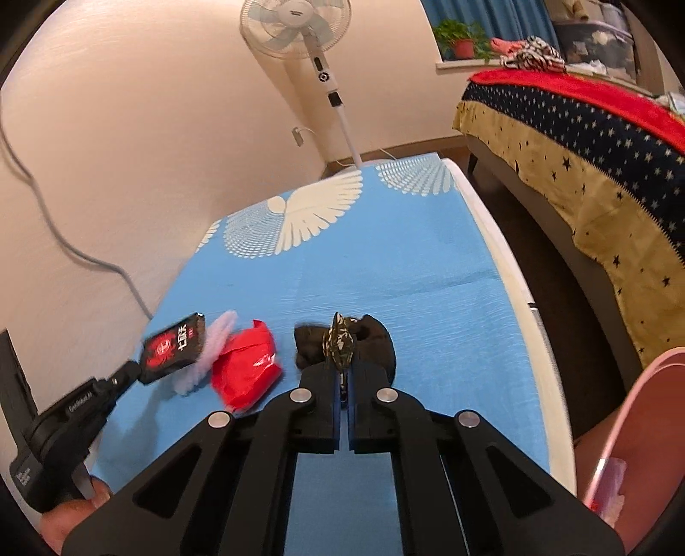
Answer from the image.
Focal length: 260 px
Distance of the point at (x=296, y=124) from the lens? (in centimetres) Its depth is about 107.9 centimetres.
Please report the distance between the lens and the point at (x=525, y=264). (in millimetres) Estimated at 628 millimetres.
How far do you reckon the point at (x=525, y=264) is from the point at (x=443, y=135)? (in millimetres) My estimate is 948 millimetres.
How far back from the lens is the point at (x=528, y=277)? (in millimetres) It's about 598 millimetres away.
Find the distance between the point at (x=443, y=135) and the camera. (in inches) Maybe 47.5 inches.
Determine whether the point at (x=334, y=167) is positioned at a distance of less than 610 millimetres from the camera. No
